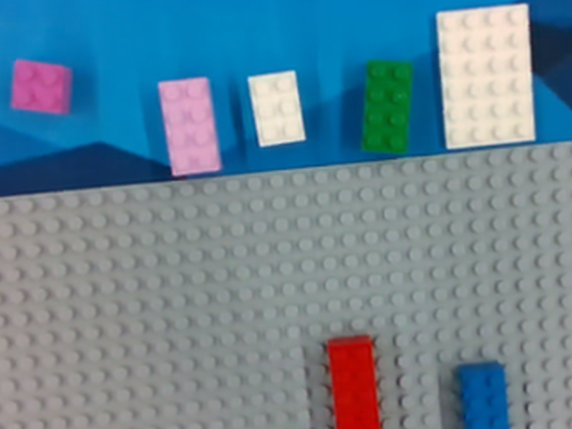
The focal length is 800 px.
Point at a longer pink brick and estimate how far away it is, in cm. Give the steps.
Location: (185, 94)
Edges: (183, 81), (197, 172)
Size in pixels = √((197 - 183)² + (172 - 81)²) = 92 px
Real size ≈ 3.2 cm
Depth = focal length · real size / size in pixels = 800 · 3.2 / 92 = 27.8 cm
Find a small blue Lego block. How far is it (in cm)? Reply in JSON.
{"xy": [480, 374], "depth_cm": 29.4}
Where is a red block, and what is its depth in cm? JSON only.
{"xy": [349, 351], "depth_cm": 29.1}
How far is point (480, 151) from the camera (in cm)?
29.4
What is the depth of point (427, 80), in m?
0.29
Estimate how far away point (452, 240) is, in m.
0.30
